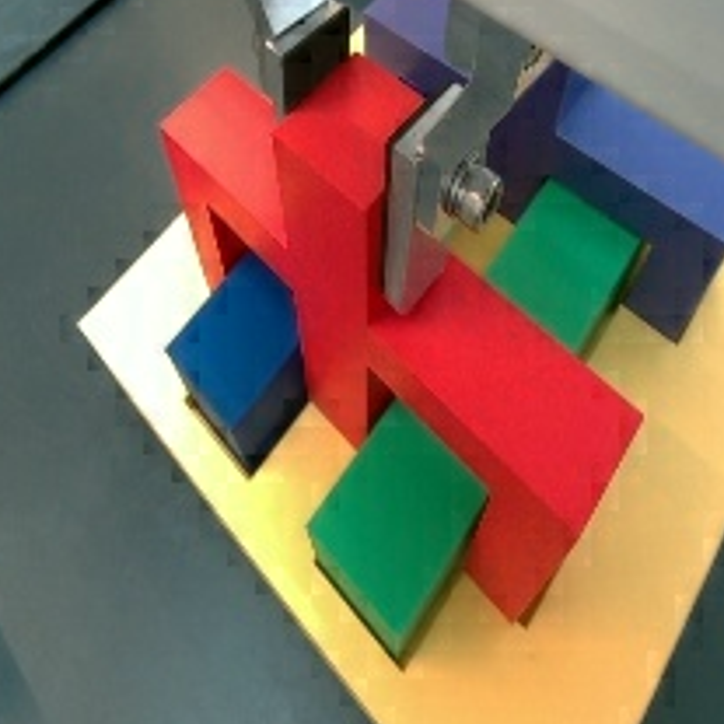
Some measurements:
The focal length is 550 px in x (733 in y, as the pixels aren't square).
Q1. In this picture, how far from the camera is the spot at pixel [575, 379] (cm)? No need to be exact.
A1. 15 cm.

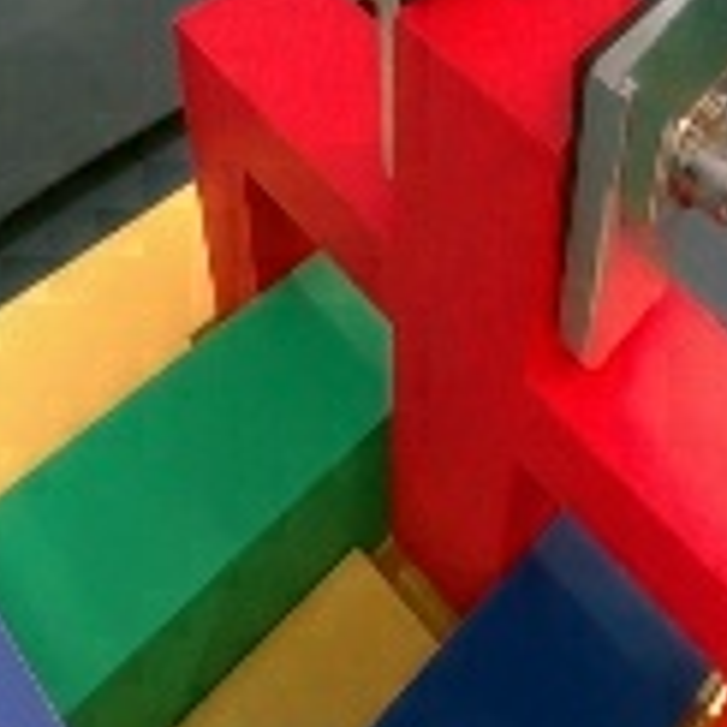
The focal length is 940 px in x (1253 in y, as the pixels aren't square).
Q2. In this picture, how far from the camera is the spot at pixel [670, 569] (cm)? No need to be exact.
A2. 12 cm.

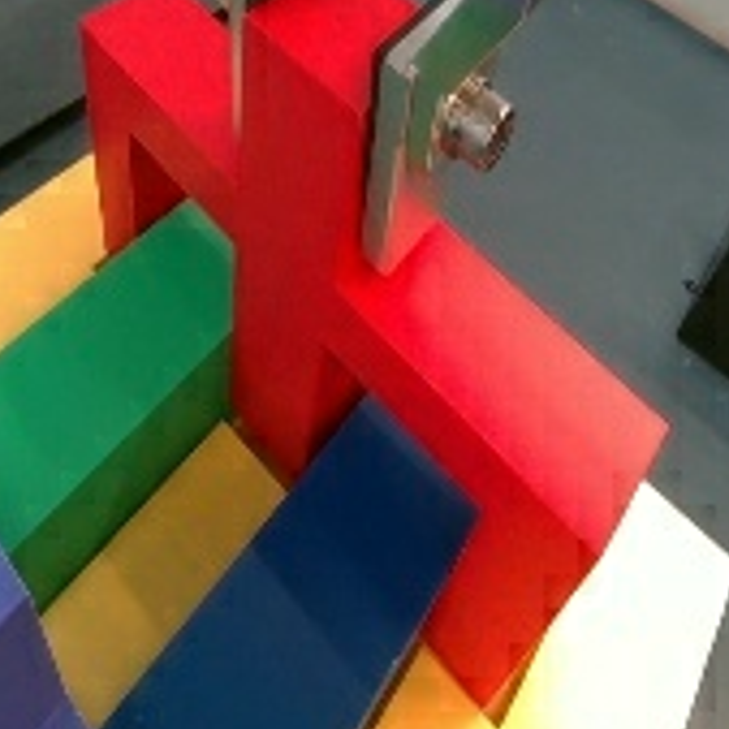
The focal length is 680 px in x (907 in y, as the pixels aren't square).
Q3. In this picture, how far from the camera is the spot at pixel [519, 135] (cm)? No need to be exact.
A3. 39 cm.

